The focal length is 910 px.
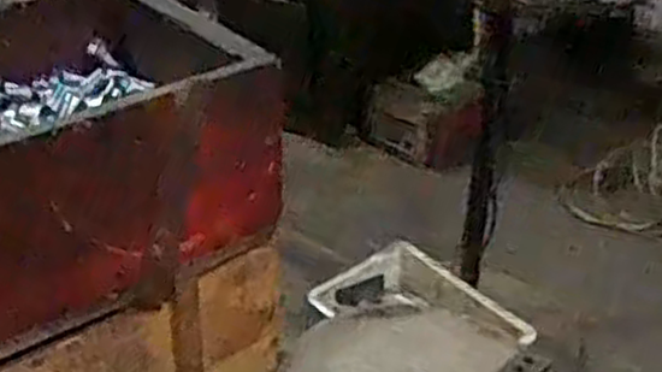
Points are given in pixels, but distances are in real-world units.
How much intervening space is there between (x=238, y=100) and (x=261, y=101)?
0.03 m

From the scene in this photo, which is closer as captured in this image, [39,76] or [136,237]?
[136,237]

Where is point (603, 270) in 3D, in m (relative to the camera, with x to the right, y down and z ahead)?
(0.642, 0.201, 2.220)

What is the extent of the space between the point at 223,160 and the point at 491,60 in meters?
2.10

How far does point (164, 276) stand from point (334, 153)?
6.481 ft

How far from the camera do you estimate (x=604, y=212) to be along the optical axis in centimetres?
242.9

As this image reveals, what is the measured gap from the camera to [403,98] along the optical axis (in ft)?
8.97

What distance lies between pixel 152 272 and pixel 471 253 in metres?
1.54

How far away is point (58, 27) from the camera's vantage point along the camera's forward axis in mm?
771

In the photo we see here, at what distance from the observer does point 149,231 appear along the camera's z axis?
2.037 feet

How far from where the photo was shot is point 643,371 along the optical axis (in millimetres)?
1929

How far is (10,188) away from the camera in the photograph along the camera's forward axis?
546 mm

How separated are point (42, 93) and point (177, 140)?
0.20 m

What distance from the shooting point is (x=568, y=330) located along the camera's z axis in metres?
2.00

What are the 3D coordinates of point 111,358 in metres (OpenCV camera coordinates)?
(-0.162, 0.127, 0.655)

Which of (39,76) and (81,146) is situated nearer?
(81,146)

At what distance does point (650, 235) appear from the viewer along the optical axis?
2353mm

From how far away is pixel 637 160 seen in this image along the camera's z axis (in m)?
2.45

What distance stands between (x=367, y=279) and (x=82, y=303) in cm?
35.3

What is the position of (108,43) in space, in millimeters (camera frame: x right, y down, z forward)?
(-196, -125, 787)
